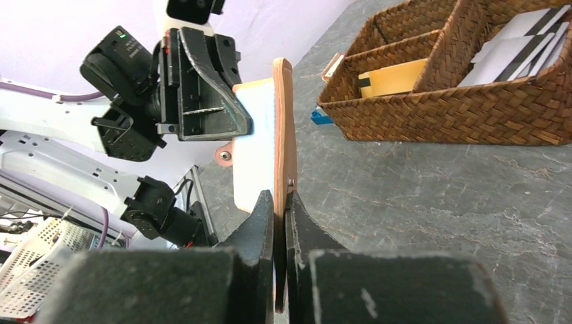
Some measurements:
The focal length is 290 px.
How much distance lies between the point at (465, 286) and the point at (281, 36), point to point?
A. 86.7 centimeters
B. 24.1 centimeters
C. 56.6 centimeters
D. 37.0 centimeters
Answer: A. 86.7 centimeters
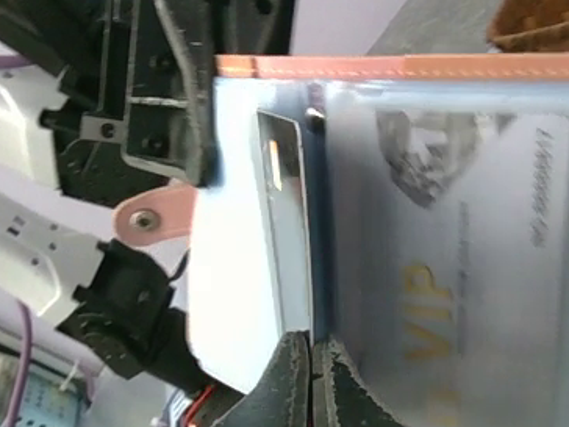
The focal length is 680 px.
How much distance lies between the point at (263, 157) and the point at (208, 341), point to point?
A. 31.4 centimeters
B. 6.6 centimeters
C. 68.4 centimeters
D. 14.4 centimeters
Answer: B. 6.6 centimeters
